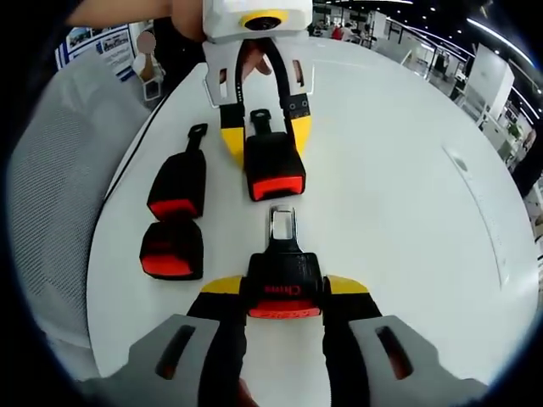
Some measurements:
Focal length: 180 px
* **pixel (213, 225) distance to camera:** 155 mm
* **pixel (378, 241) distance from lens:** 147 mm
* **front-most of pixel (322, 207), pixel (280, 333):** pixel (280, 333)
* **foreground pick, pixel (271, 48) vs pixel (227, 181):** pixel (271, 48)
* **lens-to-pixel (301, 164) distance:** 159 mm
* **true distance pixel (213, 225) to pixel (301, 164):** 97 mm
